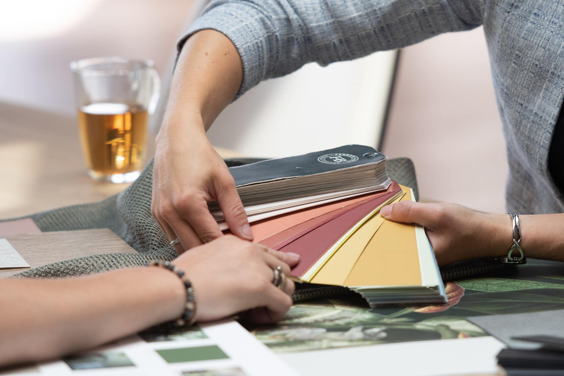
What's the depth to the beaded bracelet located at (189, 294)? Reply in plain English. -> 666mm.
Taking depth into account, what's the distance between the cream paint swatch located at (342, 240) and the silver bracelet located at (515, 245)? Reply in plain English. -> About 183mm apart.
Report the depth value at the silver bracelet located at (515, 245). Reply in plain English. -> The silver bracelet located at (515, 245) sits about 827mm away.
